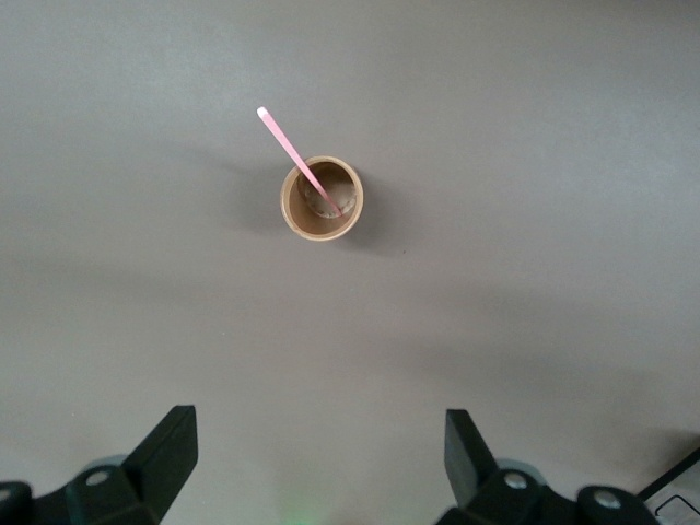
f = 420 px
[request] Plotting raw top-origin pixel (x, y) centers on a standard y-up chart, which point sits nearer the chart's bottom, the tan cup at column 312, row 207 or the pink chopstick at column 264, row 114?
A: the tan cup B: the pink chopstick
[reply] B
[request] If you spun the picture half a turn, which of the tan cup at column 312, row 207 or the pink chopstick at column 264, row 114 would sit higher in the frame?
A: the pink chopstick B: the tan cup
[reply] B
